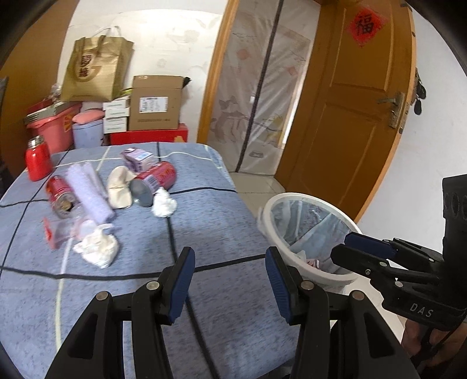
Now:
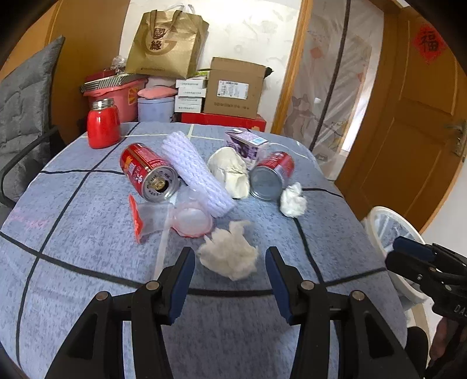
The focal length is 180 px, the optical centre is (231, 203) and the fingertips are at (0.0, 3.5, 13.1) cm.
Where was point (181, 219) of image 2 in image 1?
[81, 229]
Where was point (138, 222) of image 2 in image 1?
[48, 235]
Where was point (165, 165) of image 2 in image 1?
[67, 191]
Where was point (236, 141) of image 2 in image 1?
[128, 160]
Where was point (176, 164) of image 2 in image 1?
[74, 189]
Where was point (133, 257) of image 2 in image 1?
[52, 259]
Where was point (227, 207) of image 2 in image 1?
[103, 216]
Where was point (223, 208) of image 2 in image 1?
[101, 217]
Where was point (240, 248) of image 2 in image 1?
[100, 246]
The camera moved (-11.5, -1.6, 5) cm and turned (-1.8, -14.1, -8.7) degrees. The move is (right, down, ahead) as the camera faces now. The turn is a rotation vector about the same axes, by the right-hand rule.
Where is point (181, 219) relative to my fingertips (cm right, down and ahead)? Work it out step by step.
Match in image 1: (81, 229)
Lens distortion: too large to triangulate
Estimated depth ≈ 19.3 cm
Right of the camera ≈ -5.6 cm
Down from the camera ≈ 1.7 cm
From the fingertips = (right, down, depth) - fingertips = (-5.6, 1.7, 19.3) - (0.0, 3.5, 13.1) = (-5.6, -1.8, 6.2) cm
Between the fingers? no
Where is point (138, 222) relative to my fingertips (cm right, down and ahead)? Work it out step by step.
Match in image 1: (48, 235)
Lens distortion: too large to triangulate
Estimated depth ≈ 13.7 cm
Right of the camera ≈ -7.8 cm
Down from the camera ≈ 1.6 cm
From the fingertips = (right, down, depth) - fingertips = (-7.8, 1.6, 13.7) - (0.0, 3.5, 13.1) = (-7.8, -1.9, 0.6) cm
Between the fingers? no
